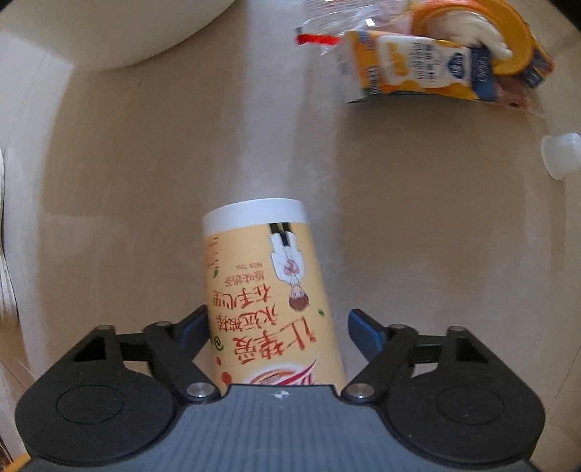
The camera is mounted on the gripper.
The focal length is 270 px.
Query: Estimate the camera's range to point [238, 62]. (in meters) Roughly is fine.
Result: 0.17
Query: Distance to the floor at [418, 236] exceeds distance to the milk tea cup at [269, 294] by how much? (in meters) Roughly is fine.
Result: 0.06
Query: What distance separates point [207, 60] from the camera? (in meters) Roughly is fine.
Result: 0.17
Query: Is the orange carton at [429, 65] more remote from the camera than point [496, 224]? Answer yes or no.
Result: no
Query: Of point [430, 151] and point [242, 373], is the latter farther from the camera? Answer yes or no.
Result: no
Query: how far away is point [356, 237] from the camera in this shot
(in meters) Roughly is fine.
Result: 0.17
